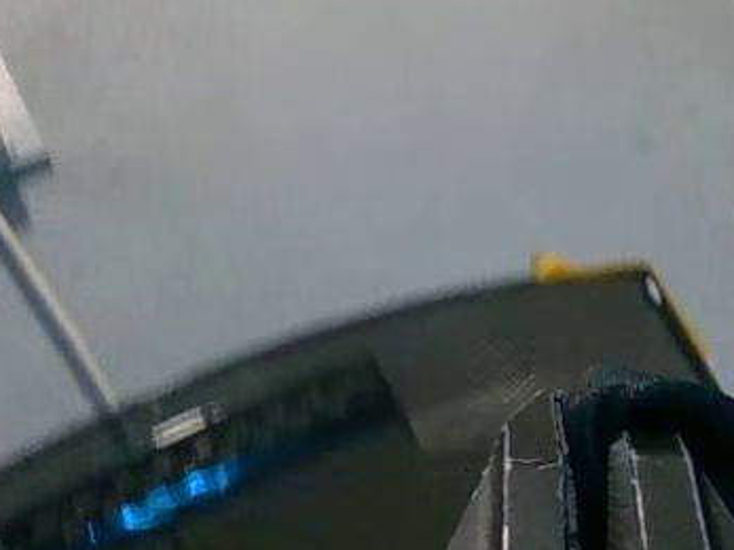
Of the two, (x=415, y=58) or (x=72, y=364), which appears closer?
(x=72, y=364)

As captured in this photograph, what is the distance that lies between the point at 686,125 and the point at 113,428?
48.8 centimetres

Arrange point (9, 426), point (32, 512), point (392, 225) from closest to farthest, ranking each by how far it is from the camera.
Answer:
point (32, 512) → point (9, 426) → point (392, 225)

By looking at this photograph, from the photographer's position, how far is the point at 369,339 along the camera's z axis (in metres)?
0.349

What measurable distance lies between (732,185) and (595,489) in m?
0.600

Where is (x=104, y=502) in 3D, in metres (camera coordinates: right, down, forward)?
(-0.094, 0.082, 0.318)

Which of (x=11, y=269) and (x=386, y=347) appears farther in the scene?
(x=11, y=269)

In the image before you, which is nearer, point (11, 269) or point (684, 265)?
point (11, 269)

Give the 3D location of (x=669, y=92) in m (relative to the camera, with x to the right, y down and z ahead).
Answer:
(0.235, -0.144, 0.643)

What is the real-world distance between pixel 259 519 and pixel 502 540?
0.852 feet

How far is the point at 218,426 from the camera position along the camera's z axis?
0.331 metres

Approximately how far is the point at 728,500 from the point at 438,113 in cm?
52.4

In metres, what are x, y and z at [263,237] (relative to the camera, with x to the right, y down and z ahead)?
(-0.063, -0.023, 0.535)

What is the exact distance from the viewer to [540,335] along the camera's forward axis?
364 mm

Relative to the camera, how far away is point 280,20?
23.43 inches

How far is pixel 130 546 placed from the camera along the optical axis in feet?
1.030

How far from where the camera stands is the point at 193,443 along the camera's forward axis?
32.8 cm

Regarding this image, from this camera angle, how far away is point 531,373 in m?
0.358

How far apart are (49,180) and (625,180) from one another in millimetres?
380

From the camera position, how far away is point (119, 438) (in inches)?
12.91

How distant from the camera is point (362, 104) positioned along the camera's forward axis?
584 millimetres

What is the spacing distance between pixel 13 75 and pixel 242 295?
192mm

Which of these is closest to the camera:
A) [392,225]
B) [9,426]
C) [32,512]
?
[32,512]
